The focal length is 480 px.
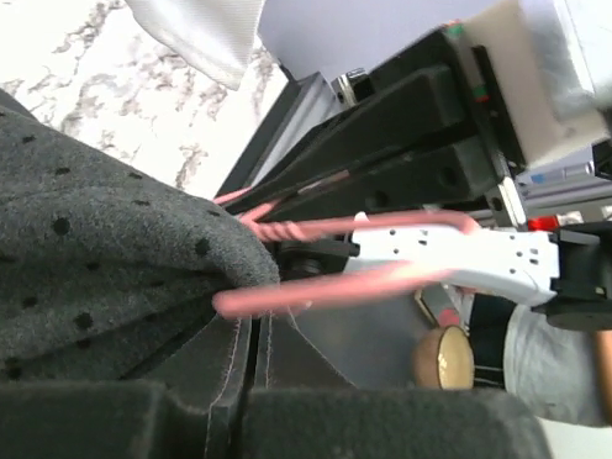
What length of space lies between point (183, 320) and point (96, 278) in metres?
0.029

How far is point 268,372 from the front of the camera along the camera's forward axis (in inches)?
3.21

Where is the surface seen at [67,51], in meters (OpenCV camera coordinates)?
(-0.217, -0.162, 0.429)

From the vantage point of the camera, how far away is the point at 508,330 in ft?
4.073

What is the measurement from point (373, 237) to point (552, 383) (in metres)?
0.939

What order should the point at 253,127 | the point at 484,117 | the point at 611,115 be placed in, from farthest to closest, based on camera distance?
1. the point at 253,127
2. the point at 484,117
3. the point at 611,115

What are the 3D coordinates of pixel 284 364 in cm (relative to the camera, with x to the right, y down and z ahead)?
(-0.4, 2.4, 8.5)

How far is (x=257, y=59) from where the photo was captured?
0.629 metres

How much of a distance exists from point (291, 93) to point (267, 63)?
2.27 inches

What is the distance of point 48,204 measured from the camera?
0.445 ft

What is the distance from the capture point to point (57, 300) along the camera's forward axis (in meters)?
0.140

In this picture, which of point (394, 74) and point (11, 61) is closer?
point (394, 74)

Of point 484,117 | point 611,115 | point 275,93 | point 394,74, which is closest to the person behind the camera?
point 611,115

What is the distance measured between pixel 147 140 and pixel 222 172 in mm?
99

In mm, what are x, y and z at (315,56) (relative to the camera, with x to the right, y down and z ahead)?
(13, -249, 698)

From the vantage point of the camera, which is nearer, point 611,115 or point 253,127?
point 611,115

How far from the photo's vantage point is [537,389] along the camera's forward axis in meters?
1.174

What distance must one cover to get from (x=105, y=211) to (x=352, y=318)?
0.591 meters

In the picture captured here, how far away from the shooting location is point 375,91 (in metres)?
0.213

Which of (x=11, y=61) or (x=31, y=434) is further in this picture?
(x=11, y=61)

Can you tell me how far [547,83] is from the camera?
13.4 centimetres

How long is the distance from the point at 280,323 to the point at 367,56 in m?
0.623

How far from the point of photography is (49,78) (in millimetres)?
413
